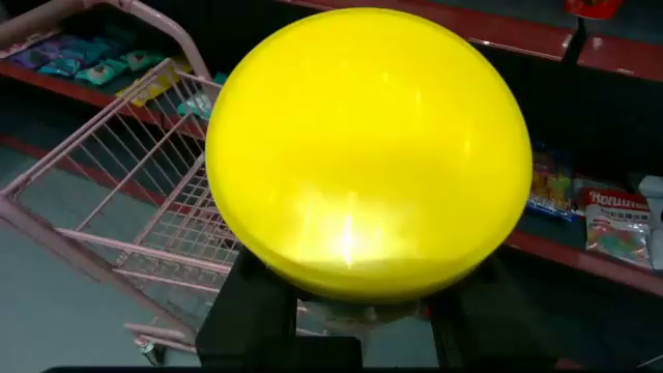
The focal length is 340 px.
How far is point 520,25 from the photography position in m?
0.480

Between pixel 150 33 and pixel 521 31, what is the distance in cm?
109.0

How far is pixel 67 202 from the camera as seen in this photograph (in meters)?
1.406

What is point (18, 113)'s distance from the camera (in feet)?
5.232

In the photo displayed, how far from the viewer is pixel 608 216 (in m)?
0.753

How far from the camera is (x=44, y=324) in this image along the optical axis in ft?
3.607

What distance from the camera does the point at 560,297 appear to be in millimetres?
1027

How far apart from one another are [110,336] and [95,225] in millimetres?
440

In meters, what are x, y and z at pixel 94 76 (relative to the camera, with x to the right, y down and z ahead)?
(-0.704, -0.348, 0.996)

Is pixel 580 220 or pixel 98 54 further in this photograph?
pixel 98 54

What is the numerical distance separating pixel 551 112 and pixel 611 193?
0.766ft

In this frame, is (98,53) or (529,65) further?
(98,53)

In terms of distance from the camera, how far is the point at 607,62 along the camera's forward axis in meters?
0.463

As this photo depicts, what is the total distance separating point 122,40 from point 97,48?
8.1 centimetres

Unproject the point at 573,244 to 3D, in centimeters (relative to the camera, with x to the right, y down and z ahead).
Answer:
(52.6, 11.0, 74.5)

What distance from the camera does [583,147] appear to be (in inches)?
34.97
